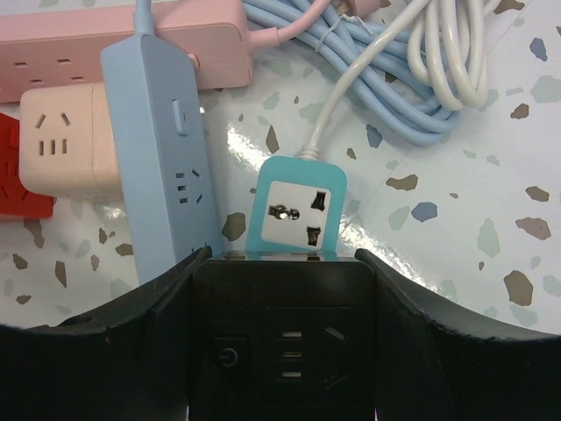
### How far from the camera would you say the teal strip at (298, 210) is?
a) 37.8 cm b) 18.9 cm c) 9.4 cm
b

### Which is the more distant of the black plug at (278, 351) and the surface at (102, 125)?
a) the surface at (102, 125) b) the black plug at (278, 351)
a

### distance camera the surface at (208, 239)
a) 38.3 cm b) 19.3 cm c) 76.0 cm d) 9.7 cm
b

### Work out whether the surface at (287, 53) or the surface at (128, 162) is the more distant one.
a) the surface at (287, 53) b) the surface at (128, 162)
a

